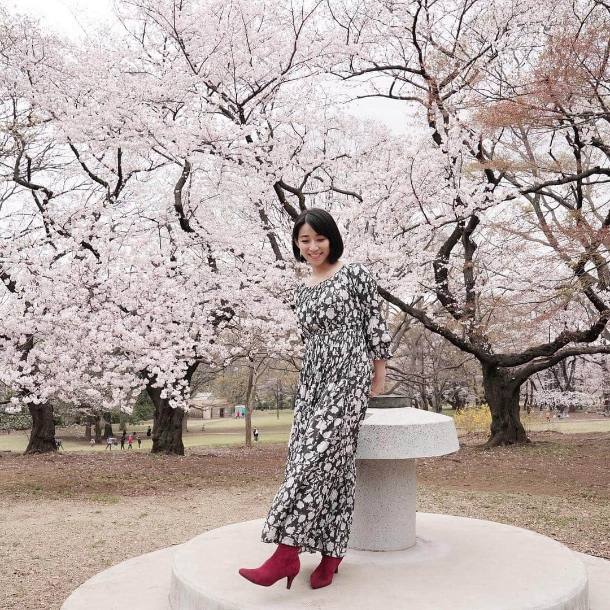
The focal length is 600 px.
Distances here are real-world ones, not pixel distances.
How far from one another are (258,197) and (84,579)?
26.5 feet

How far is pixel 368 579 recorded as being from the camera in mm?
2955

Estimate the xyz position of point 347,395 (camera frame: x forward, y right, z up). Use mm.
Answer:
(2854, 200, -427)

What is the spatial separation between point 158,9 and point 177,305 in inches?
183

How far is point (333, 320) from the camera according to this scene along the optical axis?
299 centimetres

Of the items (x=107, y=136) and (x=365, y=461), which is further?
(x=107, y=136)

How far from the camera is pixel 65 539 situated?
5.65m

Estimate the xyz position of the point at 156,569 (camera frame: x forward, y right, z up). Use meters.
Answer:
(3.87, -0.96, -1.70)

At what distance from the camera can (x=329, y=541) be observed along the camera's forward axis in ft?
9.21

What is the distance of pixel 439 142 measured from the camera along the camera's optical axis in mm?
10438

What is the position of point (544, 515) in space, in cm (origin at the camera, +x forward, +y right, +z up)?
(634, 253, -222)

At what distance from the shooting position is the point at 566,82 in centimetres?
609

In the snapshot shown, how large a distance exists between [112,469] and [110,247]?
415 centimetres

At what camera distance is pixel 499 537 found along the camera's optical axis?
3766 mm

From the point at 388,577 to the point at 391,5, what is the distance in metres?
9.07

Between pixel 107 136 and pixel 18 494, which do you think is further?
pixel 107 136

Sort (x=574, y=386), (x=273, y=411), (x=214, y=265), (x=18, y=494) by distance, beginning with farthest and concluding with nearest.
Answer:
(x=273, y=411), (x=574, y=386), (x=214, y=265), (x=18, y=494)

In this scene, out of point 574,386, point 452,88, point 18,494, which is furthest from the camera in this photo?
point 574,386

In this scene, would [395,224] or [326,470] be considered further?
[395,224]

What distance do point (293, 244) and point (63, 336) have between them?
6961 millimetres

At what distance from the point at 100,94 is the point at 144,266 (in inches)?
113

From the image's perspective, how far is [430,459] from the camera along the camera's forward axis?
38.1 feet

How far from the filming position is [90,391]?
8.62 meters
